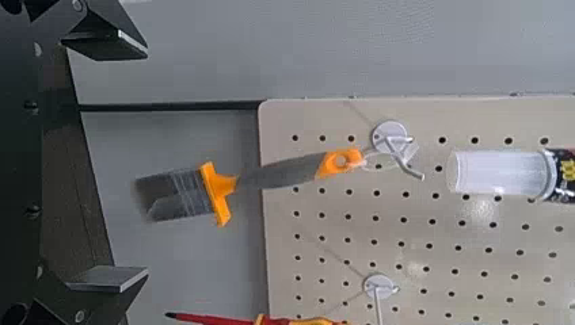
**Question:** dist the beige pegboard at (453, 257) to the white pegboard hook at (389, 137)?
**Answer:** The estimated distance from the white pegboard hook at (389, 137) to the beige pegboard at (453, 257) is 5.9 inches.

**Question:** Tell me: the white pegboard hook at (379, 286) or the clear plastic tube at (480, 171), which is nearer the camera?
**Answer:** Comparing the white pegboard hook at (379, 286) and the clear plastic tube at (480, 171), the smaller distance from the camera belongs to the clear plastic tube.

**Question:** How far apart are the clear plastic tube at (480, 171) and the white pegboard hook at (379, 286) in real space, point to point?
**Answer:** A string stretched from the clear plastic tube at (480, 171) to the white pegboard hook at (379, 286) would measure 7.8 inches.

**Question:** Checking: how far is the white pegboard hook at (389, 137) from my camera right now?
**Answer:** The distance between the camera and the white pegboard hook at (389, 137) comes out to 11.3 inches.

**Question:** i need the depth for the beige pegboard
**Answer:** The distance from the camera to the beige pegboard is 12.3 inches.

